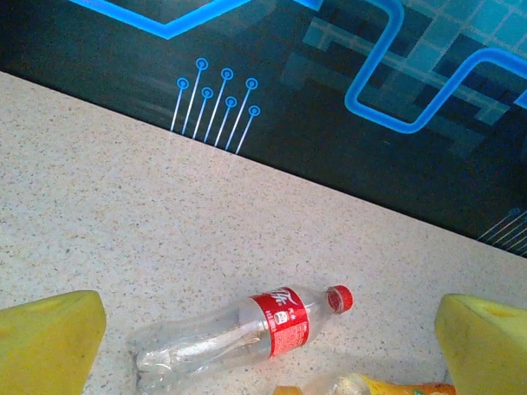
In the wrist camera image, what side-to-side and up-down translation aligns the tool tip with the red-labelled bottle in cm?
left: 1.9 / down: 18.4
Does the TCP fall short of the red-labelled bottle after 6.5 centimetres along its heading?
yep
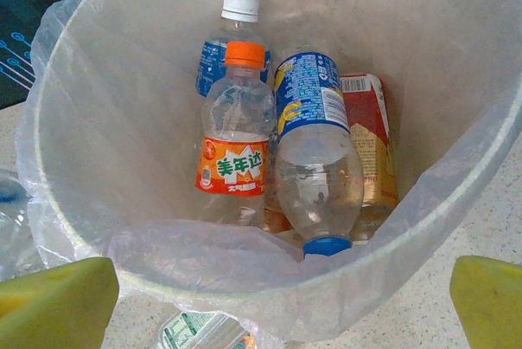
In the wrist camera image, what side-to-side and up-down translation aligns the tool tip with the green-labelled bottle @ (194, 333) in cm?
left: 8.9 / down: 25.7
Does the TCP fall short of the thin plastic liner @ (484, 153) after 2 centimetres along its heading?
yep
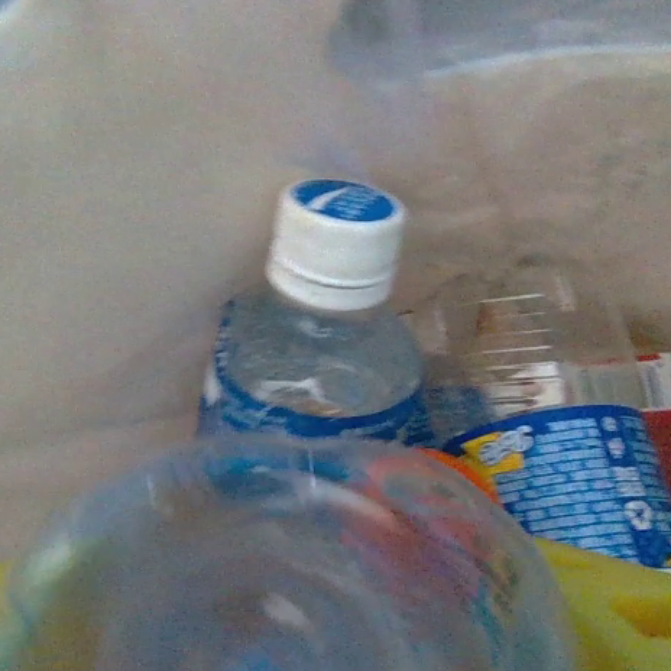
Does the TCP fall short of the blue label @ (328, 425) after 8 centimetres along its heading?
nope
